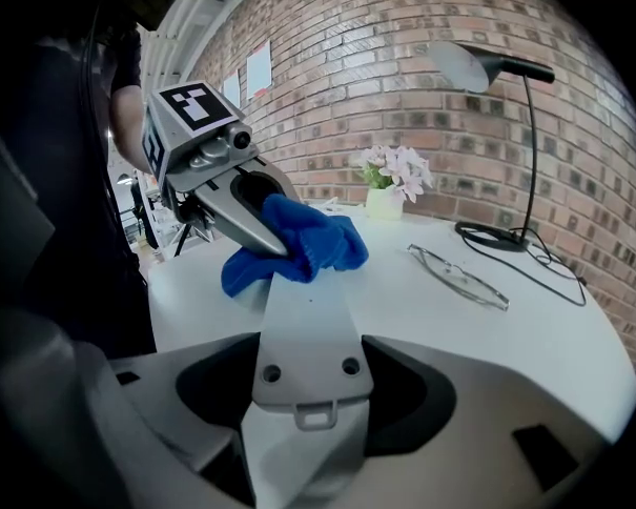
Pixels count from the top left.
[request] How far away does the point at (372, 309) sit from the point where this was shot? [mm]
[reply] ~138 mm
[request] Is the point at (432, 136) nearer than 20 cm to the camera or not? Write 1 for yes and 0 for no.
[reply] 0
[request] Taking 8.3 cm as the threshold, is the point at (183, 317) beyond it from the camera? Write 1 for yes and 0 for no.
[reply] 1
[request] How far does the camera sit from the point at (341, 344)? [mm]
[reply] ~89 mm
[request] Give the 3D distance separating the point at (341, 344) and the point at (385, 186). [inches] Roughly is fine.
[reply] ~16 in
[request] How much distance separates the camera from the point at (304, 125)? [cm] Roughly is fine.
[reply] ~53 cm
